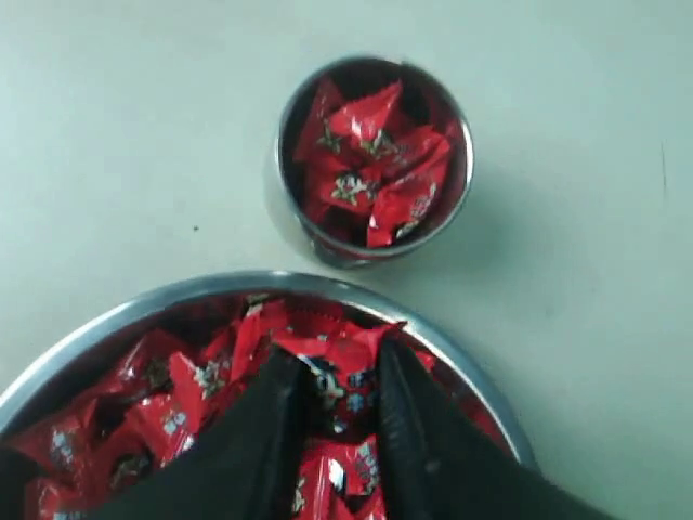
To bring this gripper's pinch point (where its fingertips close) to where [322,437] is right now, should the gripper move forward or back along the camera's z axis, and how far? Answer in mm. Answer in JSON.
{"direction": "back", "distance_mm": 42}

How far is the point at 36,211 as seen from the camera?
23.1cm

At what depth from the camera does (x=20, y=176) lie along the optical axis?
0.231 metres

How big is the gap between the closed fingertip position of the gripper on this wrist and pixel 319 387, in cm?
2.7

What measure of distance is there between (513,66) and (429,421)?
0.236m

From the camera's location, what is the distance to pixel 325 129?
183 mm

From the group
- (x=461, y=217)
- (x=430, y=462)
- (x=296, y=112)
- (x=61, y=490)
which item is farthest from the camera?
(x=461, y=217)

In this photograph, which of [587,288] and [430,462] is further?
[587,288]

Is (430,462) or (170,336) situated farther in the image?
(170,336)

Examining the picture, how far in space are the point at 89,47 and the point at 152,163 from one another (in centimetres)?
5.9

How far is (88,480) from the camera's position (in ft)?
0.667

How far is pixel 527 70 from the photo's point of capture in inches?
10.63

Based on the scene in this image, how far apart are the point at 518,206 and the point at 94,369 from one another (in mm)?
201

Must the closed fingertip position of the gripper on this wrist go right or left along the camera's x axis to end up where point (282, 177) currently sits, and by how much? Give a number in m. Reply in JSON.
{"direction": "left", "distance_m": 0.020}

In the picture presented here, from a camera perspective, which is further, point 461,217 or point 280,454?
point 461,217

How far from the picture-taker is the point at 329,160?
188 millimetres

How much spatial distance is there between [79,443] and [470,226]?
7.44 inches

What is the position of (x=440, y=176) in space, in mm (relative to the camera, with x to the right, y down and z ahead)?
(34, -22, 190)

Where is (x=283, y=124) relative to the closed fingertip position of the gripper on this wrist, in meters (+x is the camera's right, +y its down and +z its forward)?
(-0.019, -0.069, 0.053)

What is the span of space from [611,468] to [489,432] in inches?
3.18

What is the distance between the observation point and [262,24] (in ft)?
0.829

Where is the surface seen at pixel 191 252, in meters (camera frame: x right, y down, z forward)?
(-0.068, 0.007, 0.238)

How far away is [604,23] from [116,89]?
0.244 metres

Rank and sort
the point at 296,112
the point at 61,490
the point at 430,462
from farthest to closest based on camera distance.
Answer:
the point at 61,490, the point at 296,112, the point at 430,462

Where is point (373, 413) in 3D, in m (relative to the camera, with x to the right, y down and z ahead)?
(0.005, 0.028, 0.085)

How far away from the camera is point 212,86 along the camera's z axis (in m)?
0.247

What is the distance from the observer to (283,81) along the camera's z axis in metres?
0.252
